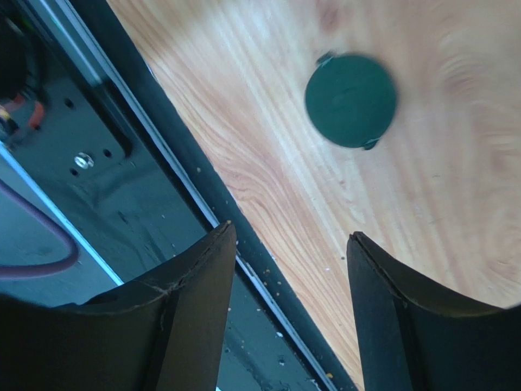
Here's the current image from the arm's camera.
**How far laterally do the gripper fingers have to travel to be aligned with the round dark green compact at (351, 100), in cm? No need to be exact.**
3 centimetres right.

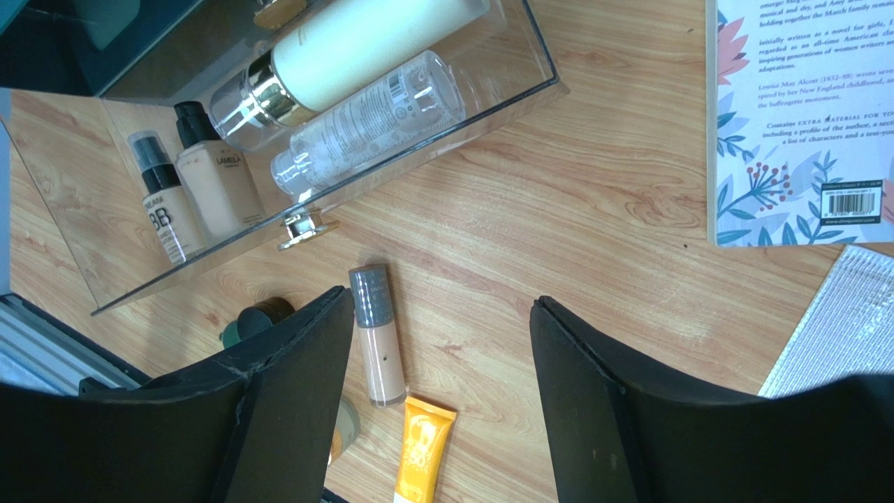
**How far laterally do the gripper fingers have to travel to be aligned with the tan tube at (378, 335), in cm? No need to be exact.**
5 centimetres left.

